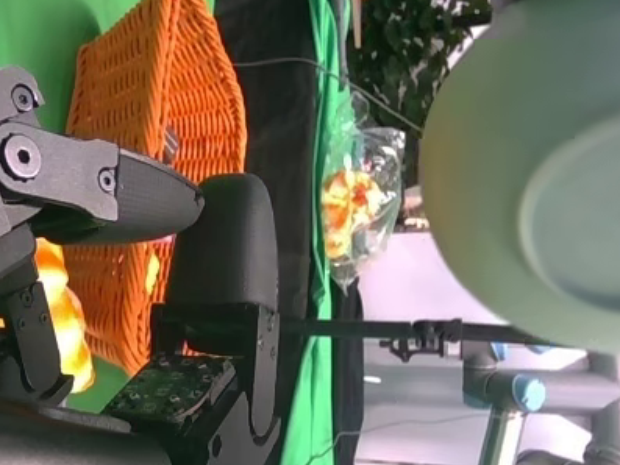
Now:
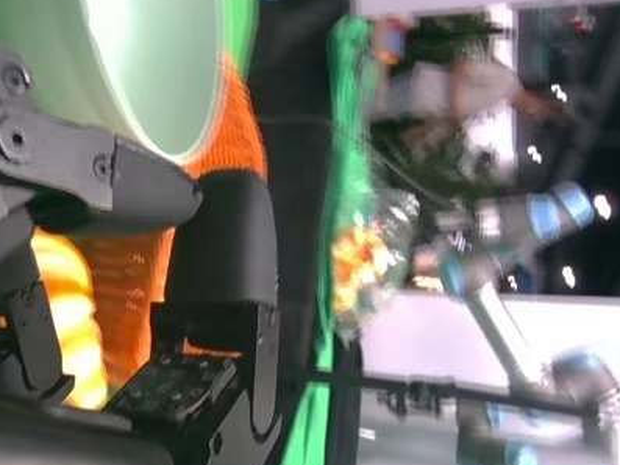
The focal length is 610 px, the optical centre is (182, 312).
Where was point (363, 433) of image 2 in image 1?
[368, 379]
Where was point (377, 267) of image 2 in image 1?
[370, 209]
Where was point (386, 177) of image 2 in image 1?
[370, 111]
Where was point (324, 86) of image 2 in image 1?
[300, 22]
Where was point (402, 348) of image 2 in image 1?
[400, 288]
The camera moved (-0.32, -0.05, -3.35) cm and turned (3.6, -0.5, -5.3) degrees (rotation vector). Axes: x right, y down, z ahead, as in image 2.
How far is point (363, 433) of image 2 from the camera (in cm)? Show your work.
Same point in image 1: (368, 379)
Lens distortion: small
Without the rotation = (368, 379) rotated by (-3.6, 0.5, 5.3) degrees = (367, 436)
Parallax in x = 367 - 363 = 4 px, too small to triangulate
Estimated depth ≈ 161.1 cm
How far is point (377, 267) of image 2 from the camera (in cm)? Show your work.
Same point in image 1: (370, 209)
Lens distortion: small
Without the rotation = (370, 209) rotated by (-3.6, 0.5, 5.3) degrees = (381, 266)
Parallax in x = 381 - 377 = 4 px, too small to triangulate
Estimated depth ≈ 105.5 cm
